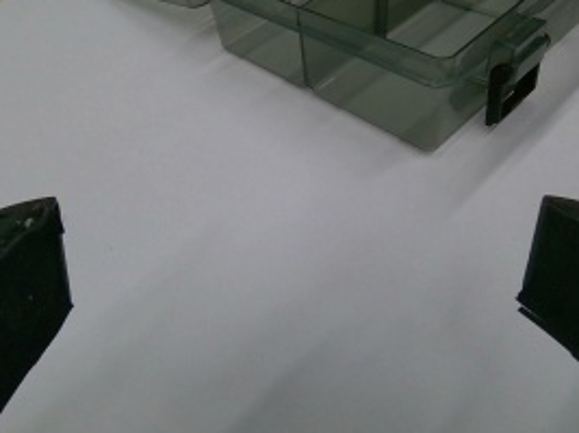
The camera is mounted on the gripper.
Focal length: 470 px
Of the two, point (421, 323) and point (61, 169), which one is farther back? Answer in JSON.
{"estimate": "point (61, 169)"}
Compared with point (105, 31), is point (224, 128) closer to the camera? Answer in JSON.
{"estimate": true}
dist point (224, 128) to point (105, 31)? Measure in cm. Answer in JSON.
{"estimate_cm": 12.8}
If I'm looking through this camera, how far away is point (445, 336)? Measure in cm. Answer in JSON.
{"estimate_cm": 13.5}
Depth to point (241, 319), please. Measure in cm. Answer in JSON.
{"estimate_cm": 14.5}
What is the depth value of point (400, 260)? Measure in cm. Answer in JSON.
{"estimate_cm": 15.2}
